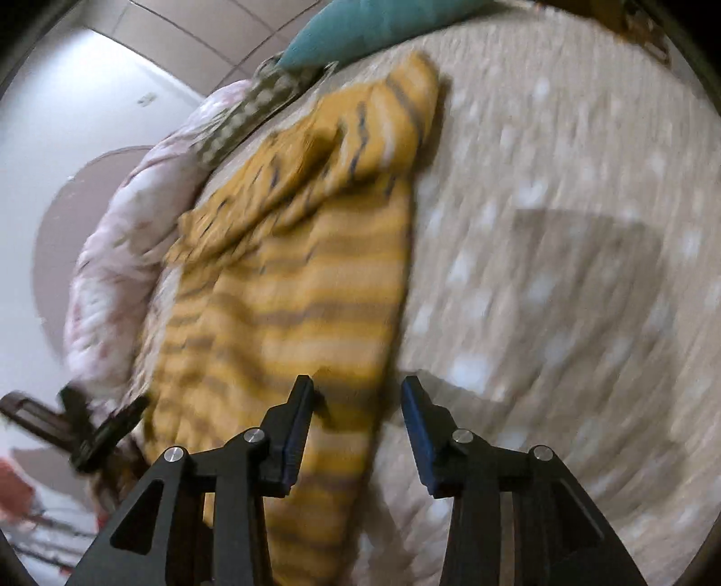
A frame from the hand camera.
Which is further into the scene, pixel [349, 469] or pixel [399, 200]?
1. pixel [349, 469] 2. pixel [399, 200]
2. pixel [399, 200]

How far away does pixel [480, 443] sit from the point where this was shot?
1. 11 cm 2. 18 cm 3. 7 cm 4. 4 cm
3. 7 cm

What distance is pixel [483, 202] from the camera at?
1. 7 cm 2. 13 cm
2. 13 cm

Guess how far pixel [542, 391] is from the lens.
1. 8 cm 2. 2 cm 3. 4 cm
1. 8 cm

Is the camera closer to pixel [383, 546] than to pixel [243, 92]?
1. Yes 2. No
1. Yes

